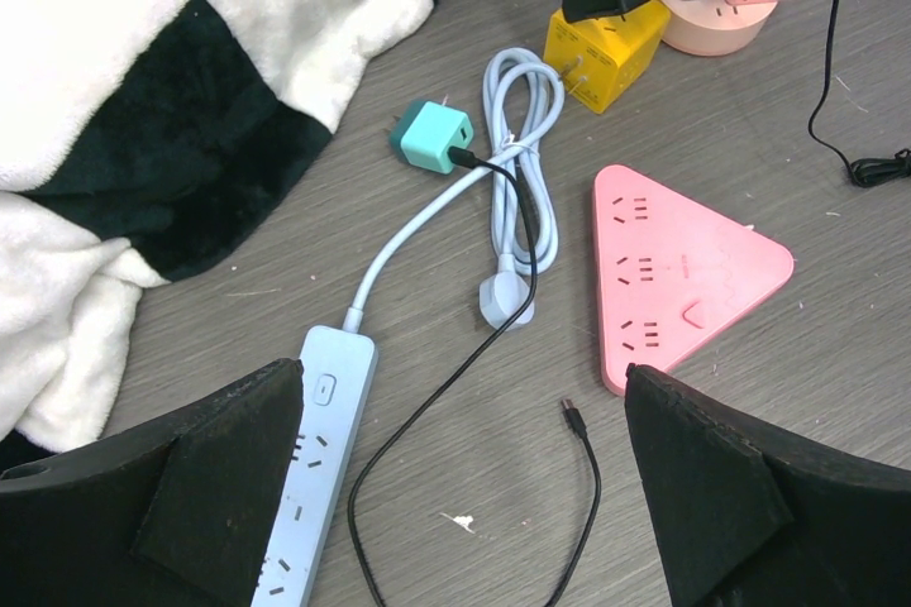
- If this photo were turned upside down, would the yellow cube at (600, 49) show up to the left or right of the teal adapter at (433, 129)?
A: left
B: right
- A: left
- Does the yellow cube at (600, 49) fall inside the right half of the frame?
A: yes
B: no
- A: yes
